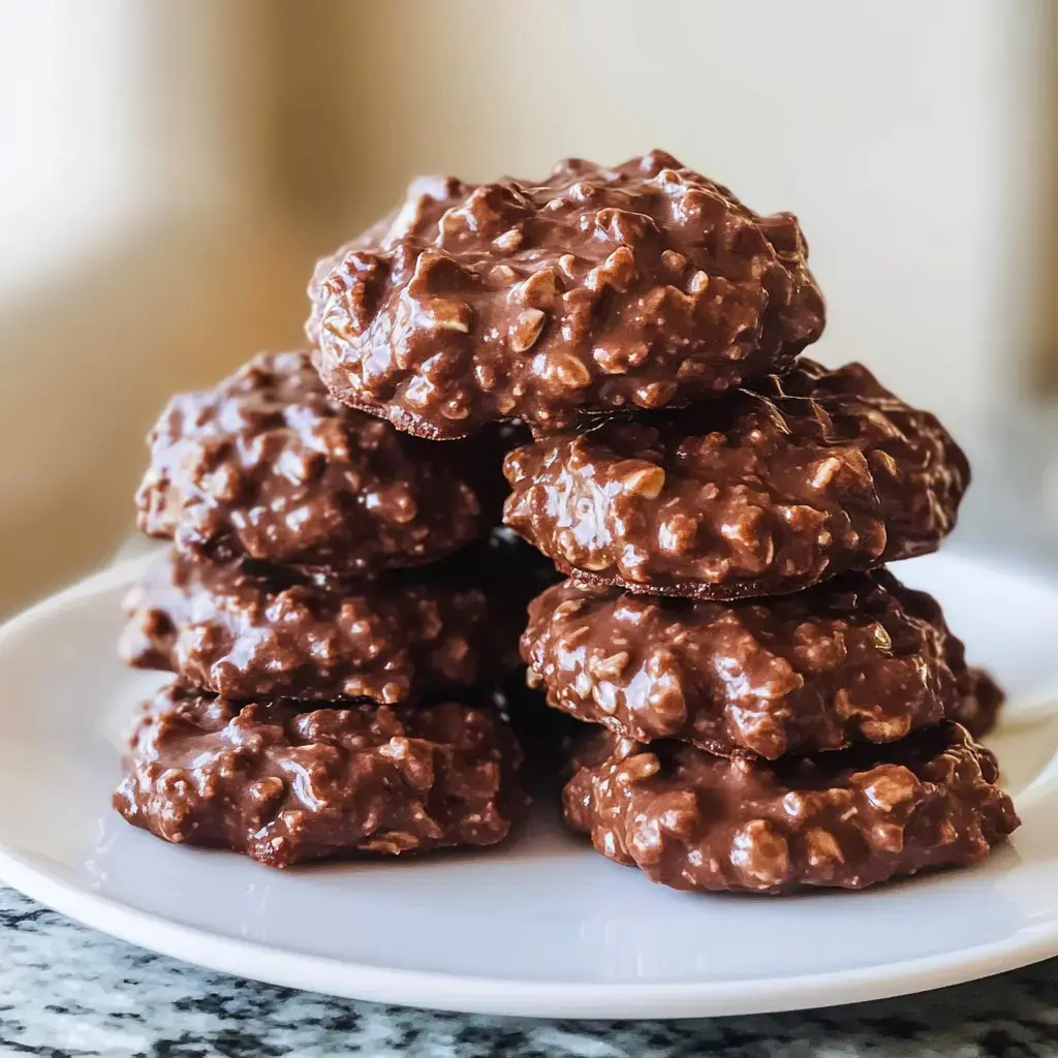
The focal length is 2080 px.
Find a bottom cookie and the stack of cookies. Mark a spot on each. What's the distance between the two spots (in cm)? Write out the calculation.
Bottom cookie: at (788, 811), depth ≈ 26.8 cm
Stack of cookies: at (623, 500), depth ≈ 26.9 cm
Gap in the image plane ≈ 4.5 cm
Depth gap = 26.9 − 26.8 = 0.1 cm
Total distance = √(gap in the image plane² + depth gap²) = √(4.5² + 0.1²) = 4.5 cm
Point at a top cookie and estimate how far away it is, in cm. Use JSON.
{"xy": [562, 300], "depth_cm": 26.5}
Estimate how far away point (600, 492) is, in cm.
27.3
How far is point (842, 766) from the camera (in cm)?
28.0
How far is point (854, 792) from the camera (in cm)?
27.2
